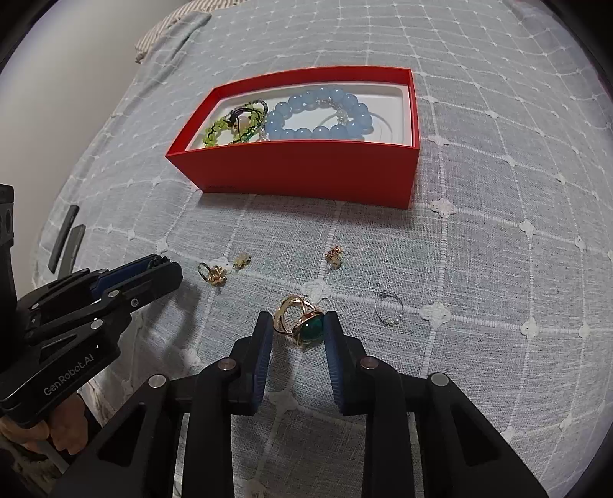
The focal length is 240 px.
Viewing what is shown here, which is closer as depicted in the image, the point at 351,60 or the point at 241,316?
the point at 241,316

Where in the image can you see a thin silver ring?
[389, 312]

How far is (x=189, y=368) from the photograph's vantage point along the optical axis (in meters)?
0.14

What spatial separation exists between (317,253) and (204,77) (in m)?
0.48

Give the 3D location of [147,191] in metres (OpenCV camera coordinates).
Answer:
(-0.183, -0.080, 0.232)

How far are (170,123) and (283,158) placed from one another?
30.9cm

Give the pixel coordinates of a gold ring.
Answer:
[213, 273]

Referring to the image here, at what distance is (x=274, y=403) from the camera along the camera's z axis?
11.8cm

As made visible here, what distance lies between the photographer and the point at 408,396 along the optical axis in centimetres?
6.3

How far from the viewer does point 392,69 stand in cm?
12.0

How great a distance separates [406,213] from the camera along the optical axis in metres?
0.14

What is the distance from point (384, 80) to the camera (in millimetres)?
130

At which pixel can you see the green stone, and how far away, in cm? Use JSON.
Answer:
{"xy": [306, 327], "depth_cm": 12.4}

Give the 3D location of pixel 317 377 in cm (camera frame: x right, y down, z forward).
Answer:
(1.0, 6.6, 11.9)

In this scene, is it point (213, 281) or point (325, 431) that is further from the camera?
point (213, 281)

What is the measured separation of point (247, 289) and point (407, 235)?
108 millimetres

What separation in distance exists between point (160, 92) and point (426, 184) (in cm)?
67.9

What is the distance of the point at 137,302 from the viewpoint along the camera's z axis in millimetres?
110

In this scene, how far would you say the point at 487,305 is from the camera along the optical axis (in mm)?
103

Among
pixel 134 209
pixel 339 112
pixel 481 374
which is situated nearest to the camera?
pixel 481 374
